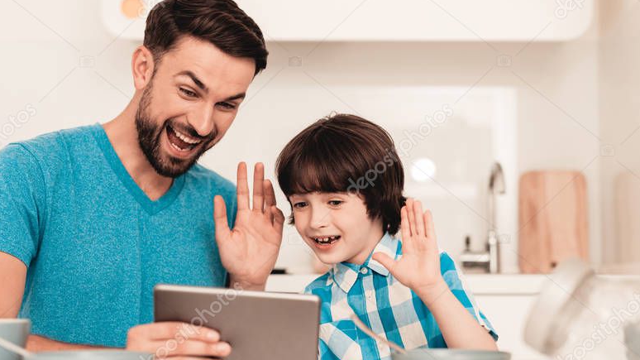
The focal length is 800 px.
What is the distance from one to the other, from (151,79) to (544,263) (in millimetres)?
1579

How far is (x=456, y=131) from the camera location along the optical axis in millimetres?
2893

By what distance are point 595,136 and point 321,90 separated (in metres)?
1.01

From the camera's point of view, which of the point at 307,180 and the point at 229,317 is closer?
the point at 229,317

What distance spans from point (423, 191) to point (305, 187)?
1.33 m

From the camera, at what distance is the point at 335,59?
2921mm

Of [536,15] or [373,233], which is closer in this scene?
[373,233]

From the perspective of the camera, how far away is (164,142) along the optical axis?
63.6 inches

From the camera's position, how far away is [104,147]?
5.45 feet

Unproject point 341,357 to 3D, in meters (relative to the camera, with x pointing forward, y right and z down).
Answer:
(1.50, 0.04, 0.33)

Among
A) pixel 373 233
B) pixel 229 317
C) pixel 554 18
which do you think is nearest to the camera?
pixel 229 317

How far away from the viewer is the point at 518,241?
110 inches

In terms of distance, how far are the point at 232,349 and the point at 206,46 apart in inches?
31.0

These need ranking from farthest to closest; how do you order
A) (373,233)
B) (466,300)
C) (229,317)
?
1. (373,233)
2. (466,300)
3. (229,317)

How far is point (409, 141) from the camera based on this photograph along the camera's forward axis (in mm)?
2873

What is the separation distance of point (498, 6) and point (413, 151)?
24.0 inches

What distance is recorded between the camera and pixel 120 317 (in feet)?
5.13

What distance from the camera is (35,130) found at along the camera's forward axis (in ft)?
9.50

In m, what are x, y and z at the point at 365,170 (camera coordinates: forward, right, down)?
(1.66, 0.09, -0.02)

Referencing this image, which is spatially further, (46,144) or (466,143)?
(466,143)

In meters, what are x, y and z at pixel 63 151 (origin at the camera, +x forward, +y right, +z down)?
(1.60, -0.51, -0.06)

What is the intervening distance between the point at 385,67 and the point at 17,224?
5.71ft

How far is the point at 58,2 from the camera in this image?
295cm
